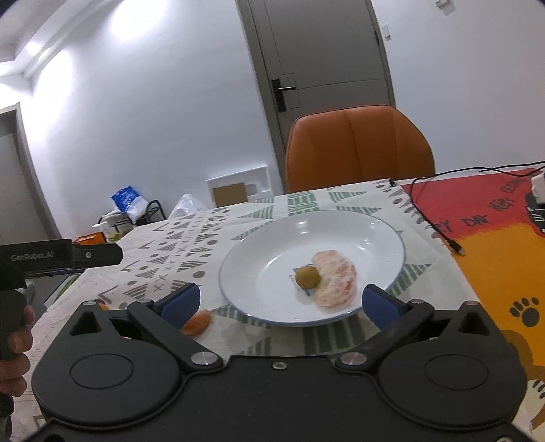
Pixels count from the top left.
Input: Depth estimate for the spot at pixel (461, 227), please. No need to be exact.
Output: 31 centimeters
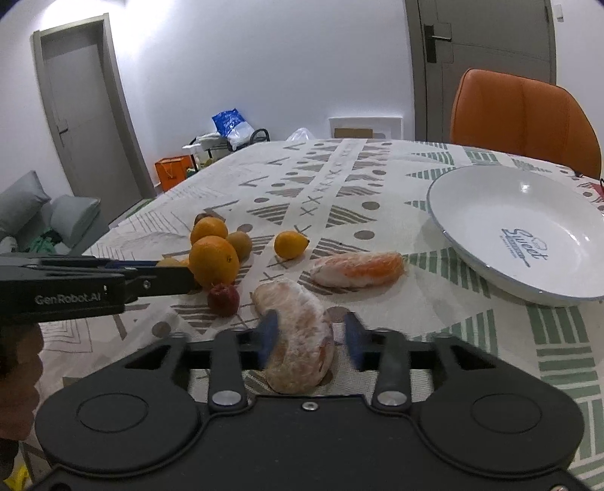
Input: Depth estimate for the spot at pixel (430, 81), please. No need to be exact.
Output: 126 centimeters
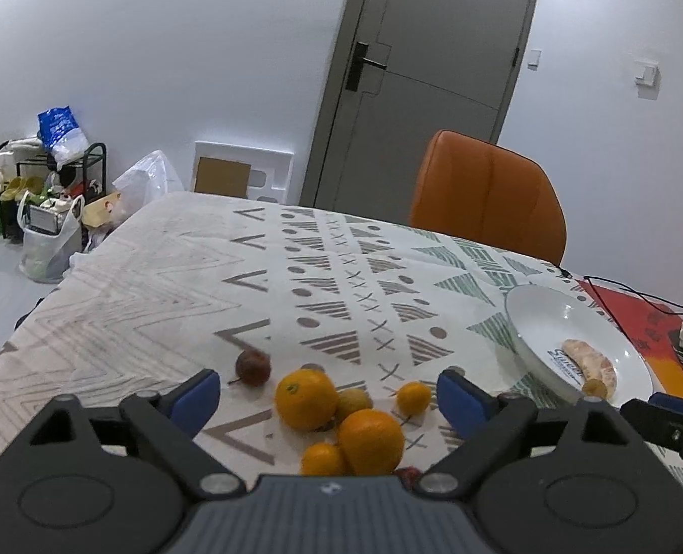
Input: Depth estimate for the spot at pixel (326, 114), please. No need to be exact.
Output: 156 centimeters
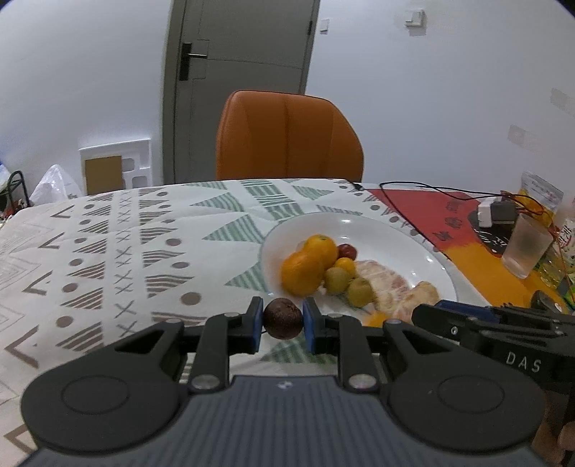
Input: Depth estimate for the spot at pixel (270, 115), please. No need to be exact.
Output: 68 centimeters
